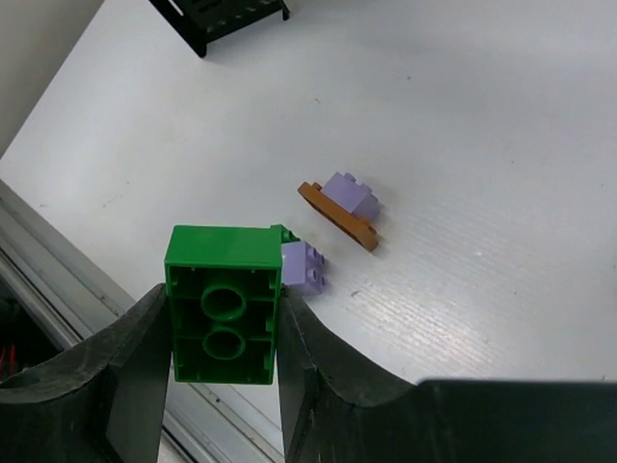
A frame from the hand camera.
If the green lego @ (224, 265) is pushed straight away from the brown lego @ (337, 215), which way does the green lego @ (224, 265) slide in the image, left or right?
Left.
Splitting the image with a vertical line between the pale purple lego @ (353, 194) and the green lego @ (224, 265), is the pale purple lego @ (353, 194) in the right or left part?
Right.
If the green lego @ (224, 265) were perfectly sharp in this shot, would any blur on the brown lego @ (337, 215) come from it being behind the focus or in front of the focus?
Behind the focus.
